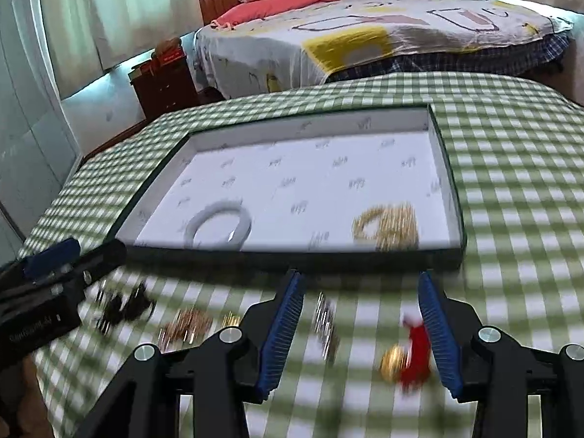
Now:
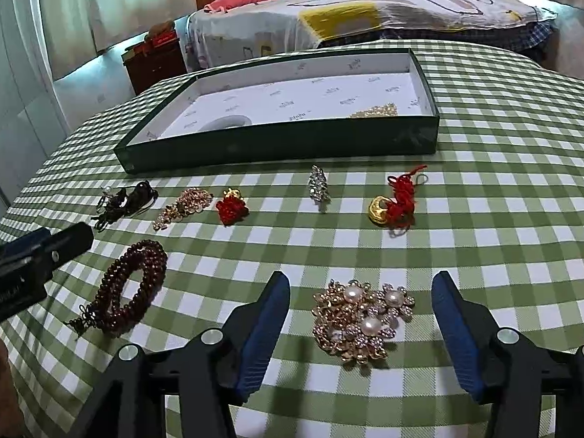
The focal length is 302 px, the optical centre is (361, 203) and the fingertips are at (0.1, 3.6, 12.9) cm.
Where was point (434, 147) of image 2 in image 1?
[457, 265]
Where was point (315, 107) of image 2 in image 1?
[320, 192]
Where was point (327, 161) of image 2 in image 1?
[334, 282]
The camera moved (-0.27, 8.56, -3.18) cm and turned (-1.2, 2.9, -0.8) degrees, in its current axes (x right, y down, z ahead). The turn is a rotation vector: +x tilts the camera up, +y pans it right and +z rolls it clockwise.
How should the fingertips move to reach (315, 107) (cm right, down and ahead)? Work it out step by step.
Match in image 1: (320, 192)
Lens distortion: small
Corrected for the turn = (320, 192) rotated by (1.2, -2.9, 0.8) degrees = (304, 185)
Shift in y = 185 - 107 = 78 px
Pixels from centre = 185 - 203 = -18 px
Depth = (focal length * move down - pixels from centre * move ahead) / shift = (302 * 8.56 - (-18) * (-3.18)) / 78 = (2585.12 - 57.24) / 78 = 2527.88 / 78 = 32.4 cm
Right of the camera ~ -5.1 cm
Down from the camera ~ -10.7 cm
From the fingertips = (right, down, depth) - fingertips = (-5.1, -10.7, 32.4) - (0.1, 3.6, 12.9) = (-5.2, -14.3, 19.5) cm
Between the fingers? no
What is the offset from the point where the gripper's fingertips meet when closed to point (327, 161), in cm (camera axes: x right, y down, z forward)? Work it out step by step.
Match in image 1: (334, 282)
Lens distortion: small
Corrected for the turn = (334, 282) rotated by (1.2, -2.9, 0.8) degrees = (318, 275)
Shift in y = 275 - 161 = 114 px
Pixels from centre = 275 - 203 = 72 px
Depth = (focal length * move down - pixels from centre * move ahead) / shift = (302 * 8.56 - 72 * (-3.18)) / 114 = (2585.12 - (-228.96)) / 114 = 2814.08 / 114 = 24.7 cm
Right of the camera = (x - centre x) * depth / focal length = (327 - 361) * 24.7 / 302 = -2.8 cm
Down from the camera = (y - centre y) * depth / focal length = (161 - 203) * 24.7 / 302 = -3.4 cm
From the fingertips = (right, down, depth) - fingertips = (-2.8, -3.4, 24.7) - (0.1, 3.6, 12.9) = (-2.9, -7.0, 11.8) cm
Between the fingers? no
